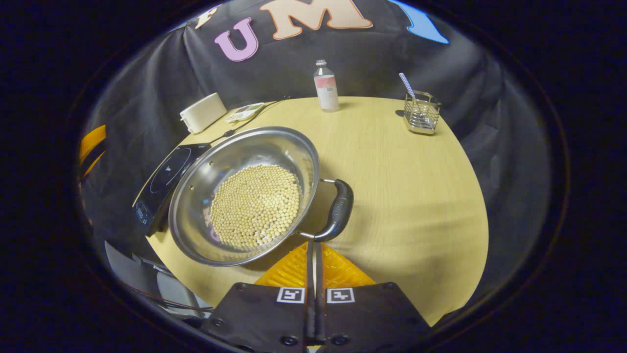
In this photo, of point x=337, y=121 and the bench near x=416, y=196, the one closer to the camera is the bench near x=416, y=196.
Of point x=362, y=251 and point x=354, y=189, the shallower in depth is point x=362, y=251.
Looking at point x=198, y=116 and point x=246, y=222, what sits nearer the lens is point x=246, y=222.
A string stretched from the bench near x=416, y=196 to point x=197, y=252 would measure 35 cm.
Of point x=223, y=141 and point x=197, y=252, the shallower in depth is point x=197, y=252.
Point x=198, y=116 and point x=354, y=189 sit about 76 cm from each other.
